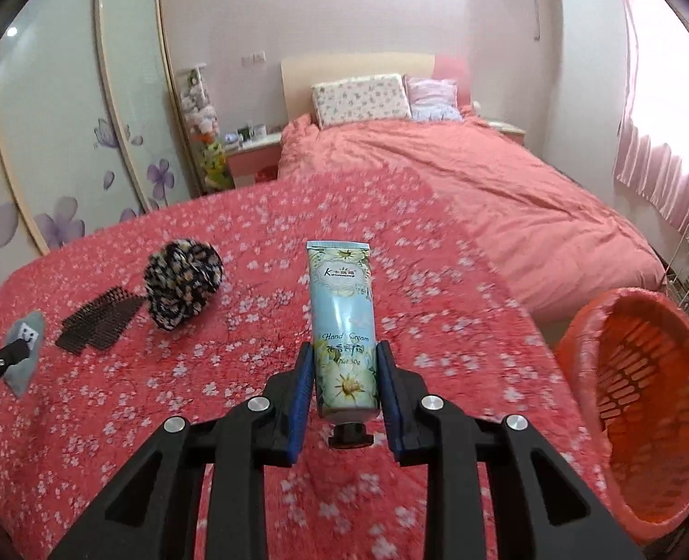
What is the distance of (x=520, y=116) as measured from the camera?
1.993 m

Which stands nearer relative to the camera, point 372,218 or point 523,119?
point 372,218

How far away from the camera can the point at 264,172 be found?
174.0 centimetres

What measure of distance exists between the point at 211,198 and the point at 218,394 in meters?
0.344

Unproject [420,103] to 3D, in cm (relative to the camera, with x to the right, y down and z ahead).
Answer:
(54.5, -127.6, 170.3)

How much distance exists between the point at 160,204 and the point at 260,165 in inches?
28.73

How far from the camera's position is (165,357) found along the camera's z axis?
0.187 metres

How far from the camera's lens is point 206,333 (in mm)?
204

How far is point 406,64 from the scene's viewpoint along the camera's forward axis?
1622 mm

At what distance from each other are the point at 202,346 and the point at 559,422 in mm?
259

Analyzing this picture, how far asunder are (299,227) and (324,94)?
5.814ft

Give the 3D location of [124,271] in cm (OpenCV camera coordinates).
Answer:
(-28.3, -1.1, 28.4)

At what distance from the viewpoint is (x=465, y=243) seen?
0.859 ft

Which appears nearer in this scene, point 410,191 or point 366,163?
point 410,191

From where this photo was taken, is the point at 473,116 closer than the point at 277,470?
No

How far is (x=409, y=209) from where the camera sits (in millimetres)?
318

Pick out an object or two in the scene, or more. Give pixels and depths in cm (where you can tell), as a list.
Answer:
- light-blue hand cream tube (344,321): 11.0 cm
- pink duvet (508,197): 85.7 cm
- ball (182,282): 19.4 cm
- orange plastic basket (641,395)

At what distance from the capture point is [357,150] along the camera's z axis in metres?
1.237
